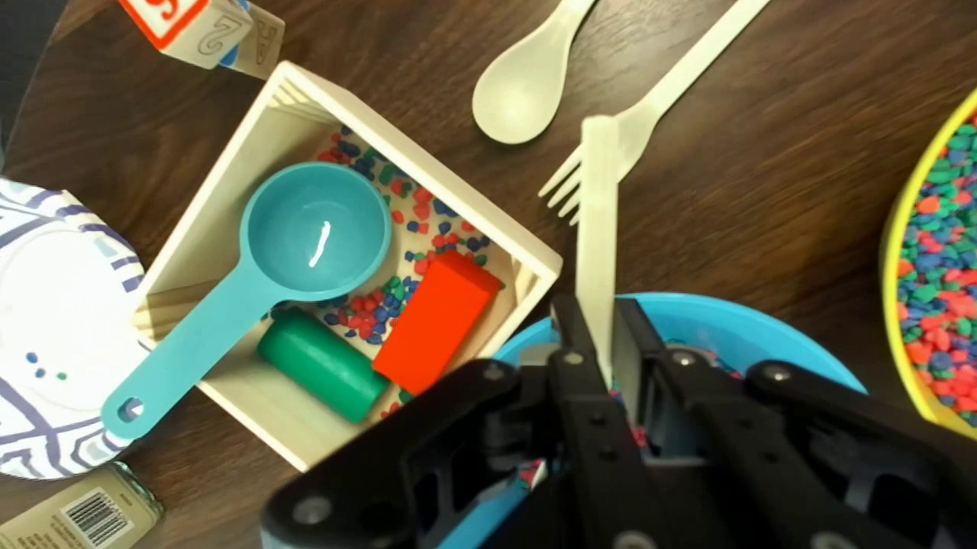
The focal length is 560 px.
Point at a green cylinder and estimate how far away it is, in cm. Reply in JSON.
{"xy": [324, 365], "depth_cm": 25.9}
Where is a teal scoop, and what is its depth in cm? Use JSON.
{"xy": [317, 229], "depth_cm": 25.1}
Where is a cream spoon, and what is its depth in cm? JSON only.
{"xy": [599, 199], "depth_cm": 16.4}
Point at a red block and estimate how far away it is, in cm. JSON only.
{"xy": [435, 329], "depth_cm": 24.1}
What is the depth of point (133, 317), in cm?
23.2
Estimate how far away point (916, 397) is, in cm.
19.0
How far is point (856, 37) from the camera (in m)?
0.237
